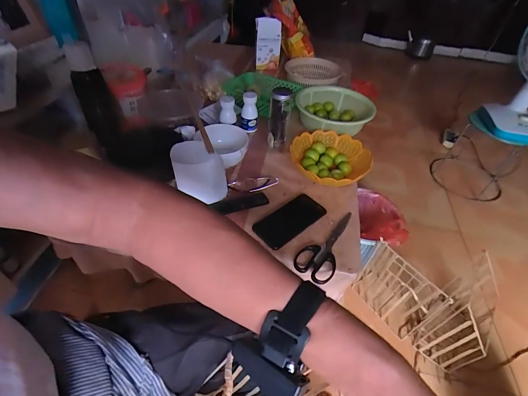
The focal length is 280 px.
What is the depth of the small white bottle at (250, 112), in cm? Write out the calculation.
Edge pixels: (250, 91), (248, 133)
Real size across the view ≈ 12.1 cm
Size in pixels = sqrt((250 - 248)^2 + (133 - 91)^2) = 42 px
Distance = focal length * real size / size in pixels = 280 * 12.1 / 42 = 80.7 cm
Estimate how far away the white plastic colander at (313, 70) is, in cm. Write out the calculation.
Edge pixels: (285, 71), (342, 71)
Real size across the view ≈ 21.2 cm
Size in pixels = 342 - 285 = 57 px
Distance = focal length * real size / size in pixels = 280 * 21.2 / 57 = 104.1 cm
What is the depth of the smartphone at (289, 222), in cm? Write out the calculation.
Edge pixels: (262, 240), (314, 200)
Real size across the view ≈ 14.4 cm
Size in pixels = sqrt((314 - 262)^2 + (240 - 200)^2) = 66 px
Distance = focal length * real size / size in pixels = 280 * 14.4 / 66 = 61.1 cm
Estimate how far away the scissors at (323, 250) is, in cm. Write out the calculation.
Edge pixels: (293, 262), (351, 216)
Real size across the view ≈ 15.0 cm
Size in pixels = sqrt((351 - 293)^2 + (262 - 216)^2) = 74 px
Distance = focal length * real size / size in pixels = 280 * 15.0 / 74 = 56.8 cm
